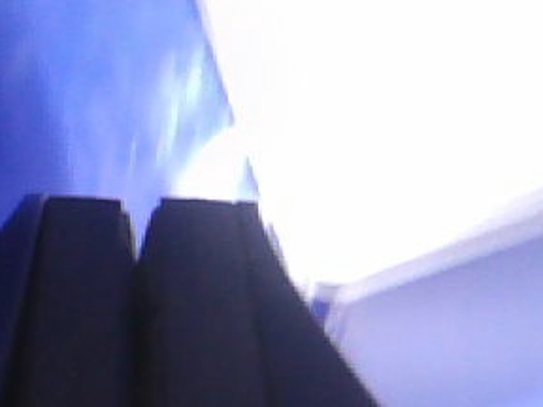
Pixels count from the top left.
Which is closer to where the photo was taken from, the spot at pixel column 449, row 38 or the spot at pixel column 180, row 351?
spot at pixel column 180, row 351

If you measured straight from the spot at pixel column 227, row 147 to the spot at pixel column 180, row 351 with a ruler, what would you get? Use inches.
10.5

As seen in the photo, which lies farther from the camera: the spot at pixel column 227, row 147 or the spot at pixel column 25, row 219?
spot at pixel column 227, row 147

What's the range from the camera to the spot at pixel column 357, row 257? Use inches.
13.8

